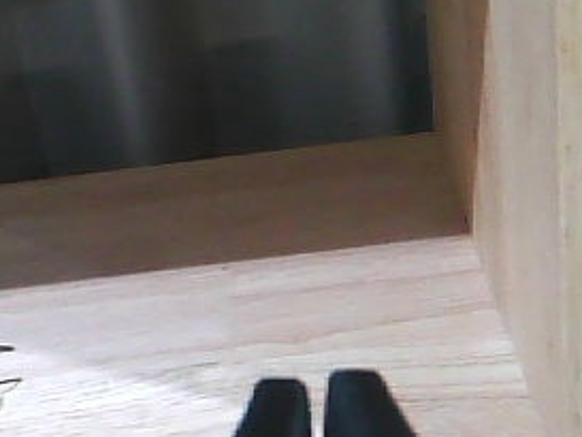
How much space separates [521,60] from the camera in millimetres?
321

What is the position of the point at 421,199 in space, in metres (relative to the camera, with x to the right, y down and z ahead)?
(0.066, -0.010, 0.532)

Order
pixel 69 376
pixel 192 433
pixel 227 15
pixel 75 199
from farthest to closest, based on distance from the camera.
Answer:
pixel 227 15 → pixel 75 199 → pixel 69 376 → pixel 192 433

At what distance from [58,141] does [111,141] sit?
3.5cm

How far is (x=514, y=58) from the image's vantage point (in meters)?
0.333

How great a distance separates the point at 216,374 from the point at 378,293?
83 millimetres

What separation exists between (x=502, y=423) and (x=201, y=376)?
0.394 ft

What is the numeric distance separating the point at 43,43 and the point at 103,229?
16.7 centimetres

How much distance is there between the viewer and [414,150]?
0.591m

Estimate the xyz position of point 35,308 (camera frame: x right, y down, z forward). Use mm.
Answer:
(-116, 41, 485)

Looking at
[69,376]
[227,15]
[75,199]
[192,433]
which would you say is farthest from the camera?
[227,15]

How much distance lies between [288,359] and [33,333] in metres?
0.120

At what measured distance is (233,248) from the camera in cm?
51.0

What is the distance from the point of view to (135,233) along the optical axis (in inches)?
21.14

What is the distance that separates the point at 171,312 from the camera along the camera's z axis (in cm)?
46.6

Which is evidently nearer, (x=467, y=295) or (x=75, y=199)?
(x=467, y=295)

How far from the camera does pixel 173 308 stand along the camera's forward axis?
46.9 centimetres

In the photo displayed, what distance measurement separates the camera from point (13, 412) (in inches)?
16.32

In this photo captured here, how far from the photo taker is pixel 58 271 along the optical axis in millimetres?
512

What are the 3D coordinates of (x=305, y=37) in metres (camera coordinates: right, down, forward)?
(0.009, -0.114, 0.656)

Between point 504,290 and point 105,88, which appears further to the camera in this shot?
point 105,88

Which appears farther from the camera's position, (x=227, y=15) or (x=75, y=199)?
(x=227, y=15)

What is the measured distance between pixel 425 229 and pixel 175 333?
13.3cm
